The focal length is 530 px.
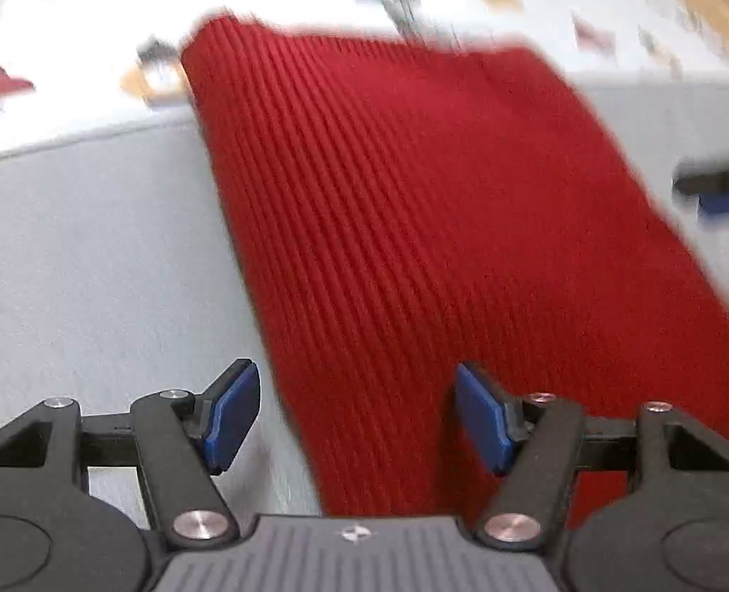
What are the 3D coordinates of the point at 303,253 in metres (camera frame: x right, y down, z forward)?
(-0.023, -0.016, 0.202)

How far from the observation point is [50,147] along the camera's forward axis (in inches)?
10.63

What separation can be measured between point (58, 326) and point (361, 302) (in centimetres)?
15.0

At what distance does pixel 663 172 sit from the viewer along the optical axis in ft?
1.350

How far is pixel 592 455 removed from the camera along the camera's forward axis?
0.097 m

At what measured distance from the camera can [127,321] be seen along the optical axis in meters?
0.235

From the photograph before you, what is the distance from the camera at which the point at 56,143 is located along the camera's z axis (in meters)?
0.273

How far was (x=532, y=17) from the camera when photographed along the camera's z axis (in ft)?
1.640

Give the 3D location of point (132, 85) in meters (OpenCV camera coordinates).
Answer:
(-0.156, -0.138, 0.310)

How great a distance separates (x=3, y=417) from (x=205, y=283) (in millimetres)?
121

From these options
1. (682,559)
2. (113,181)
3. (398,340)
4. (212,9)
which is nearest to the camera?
(682,559)

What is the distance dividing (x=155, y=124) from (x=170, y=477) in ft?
0.915

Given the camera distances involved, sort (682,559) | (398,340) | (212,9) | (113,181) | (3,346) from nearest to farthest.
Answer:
(682,559), (398,340), (3,346), (113,181), (212,9)

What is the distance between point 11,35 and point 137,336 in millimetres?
283

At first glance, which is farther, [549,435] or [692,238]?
[692,238]

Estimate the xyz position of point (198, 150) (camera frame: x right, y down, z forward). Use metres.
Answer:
(-0.099, -0.085, 0.296)

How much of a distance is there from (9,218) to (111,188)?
6.2cm

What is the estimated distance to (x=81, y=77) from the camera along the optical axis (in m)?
0.304

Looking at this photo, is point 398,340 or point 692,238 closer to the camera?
point 398,340

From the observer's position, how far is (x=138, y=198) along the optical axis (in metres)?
0.270

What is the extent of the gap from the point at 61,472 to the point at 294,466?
0.158 metres

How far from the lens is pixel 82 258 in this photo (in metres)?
0.243

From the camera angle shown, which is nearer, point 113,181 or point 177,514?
point 177,514
